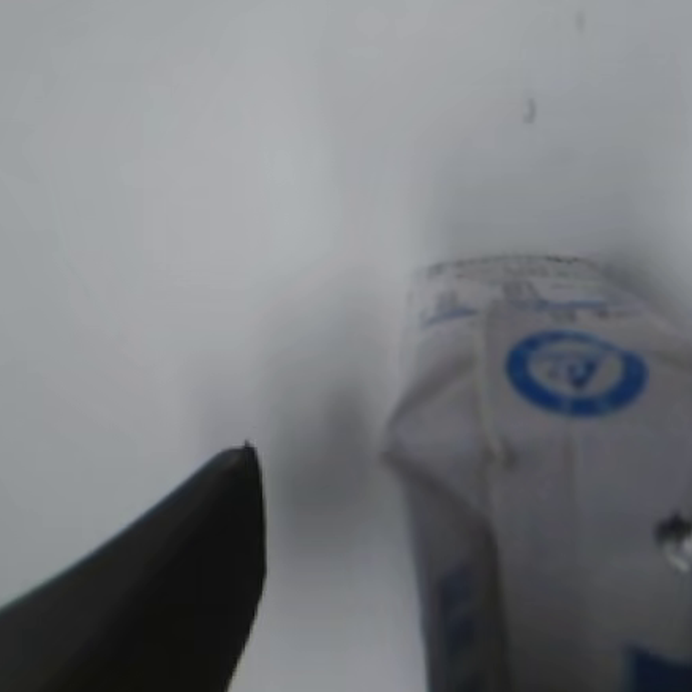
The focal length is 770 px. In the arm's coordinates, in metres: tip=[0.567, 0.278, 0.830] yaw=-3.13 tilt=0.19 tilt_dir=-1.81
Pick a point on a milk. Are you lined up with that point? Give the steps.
Milk: at (566, 470)
Spot straight below the gripper: (464, 529)
Error right in the picture: about 0.007 m
Error up in the picture: about 0.025 m
Picture right, in the arm's axes = (cos(yaw), sin(yaw)) = (cos(-3.13), sin(-3.13)) = (-1.000, -0.012)
Picture up, in the arm's axes = (-sin(yaw), cos(yaw)) = (0.012, -1.000)
Move = error right * picture right + error up * picture up = 0.007 * (-1.000, -0.012) + 0.025 * (0.012, -1.000) = (-0.007, -0.025) m
Goal = tip + move = (0.567, 0.278) + (-0.007, -0.025) = (0.560, 0.253) m
Length of the move = sqrt((-0.007)^2 + (-0.025)^2) = 0.026 m
Lined up (within 0.02 m)? 0.026 >= 0.02, so no
